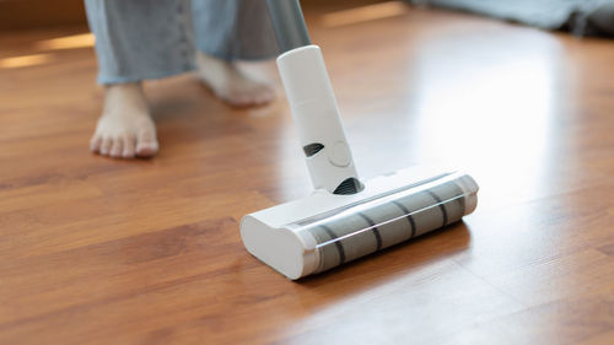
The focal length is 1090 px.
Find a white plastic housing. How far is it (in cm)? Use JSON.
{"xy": [300, 244], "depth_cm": 104.4}
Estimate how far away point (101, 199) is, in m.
1.296
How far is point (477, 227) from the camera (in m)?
1.185
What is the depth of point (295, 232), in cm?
104.7
